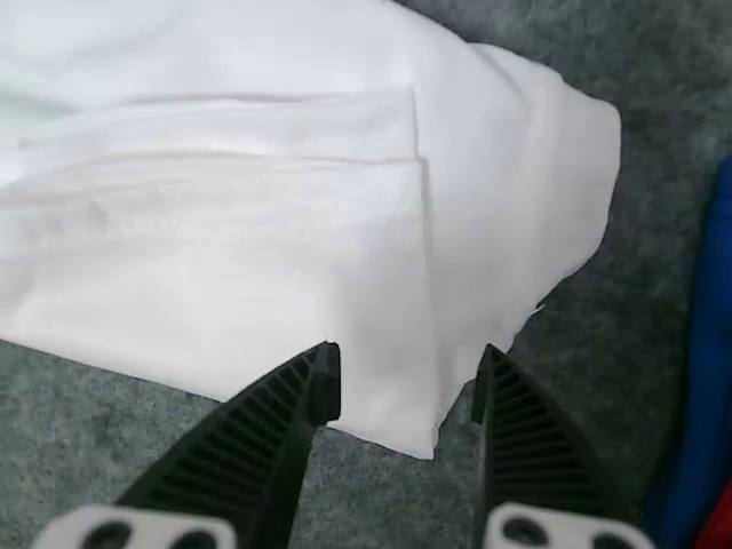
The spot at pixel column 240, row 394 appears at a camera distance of 11 centimetres.
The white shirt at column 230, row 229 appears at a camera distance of 16 centimetres.
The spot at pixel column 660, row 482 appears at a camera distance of 18 centimetres.
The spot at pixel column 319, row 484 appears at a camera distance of 18 centimetres.
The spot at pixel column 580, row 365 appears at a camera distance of 18 centimetres.
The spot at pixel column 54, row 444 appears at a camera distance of 17 centimetres.
